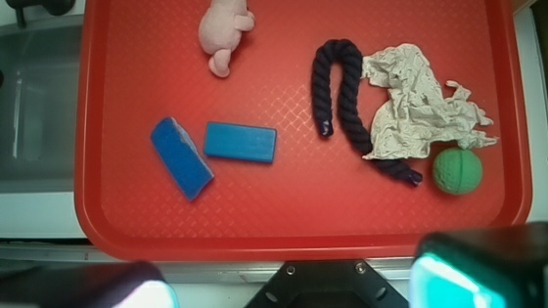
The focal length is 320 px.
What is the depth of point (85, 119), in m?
0.282
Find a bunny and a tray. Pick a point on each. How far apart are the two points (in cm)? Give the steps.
Bunny: at (224, 19), depth ≈ 27.8 cm
Tray: at (293, 207), depth ≈ 28.9 cm
Difference across the image ≈ 17.6 cm
Depth difference = 28.9 - 27.8 = 1.1 cm
Straight-line distance = √(difference across the image² + depth difference²) = √(17.6² + 1.1²) = 17.6 cm
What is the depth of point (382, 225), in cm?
28.9
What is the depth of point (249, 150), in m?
0.283
